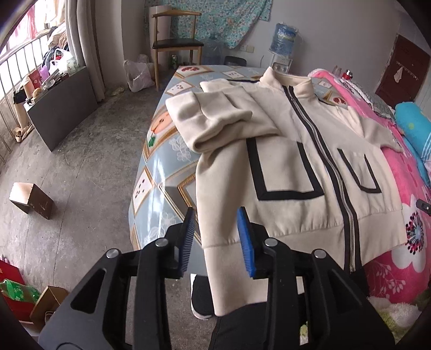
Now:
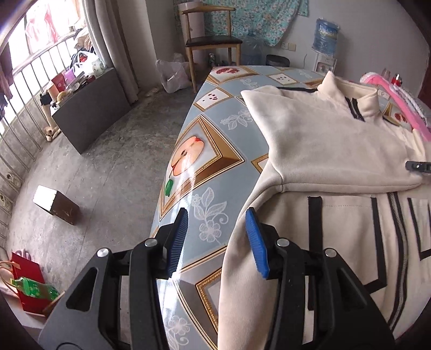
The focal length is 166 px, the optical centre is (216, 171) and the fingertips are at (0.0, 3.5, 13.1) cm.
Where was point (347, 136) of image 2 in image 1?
[281, 112]
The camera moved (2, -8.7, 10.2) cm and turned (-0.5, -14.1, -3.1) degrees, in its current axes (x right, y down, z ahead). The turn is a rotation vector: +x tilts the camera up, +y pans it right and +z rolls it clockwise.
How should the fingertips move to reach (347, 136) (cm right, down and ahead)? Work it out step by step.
Same point in image 1: (281, 112)
Lens distortion: too large to triangulate
Depth ≈ 21.5 cm
Right of the camera ≈ 22.5 cm
Down from the camera ≈ -6.0 cm
Offset = (right, down, depth) − fingertips = (22.5, -6.0, 21.5) − (0.0, 3.5, 13.1) = (22.5, -9.5, 8.4) cm
Between the fingers? no
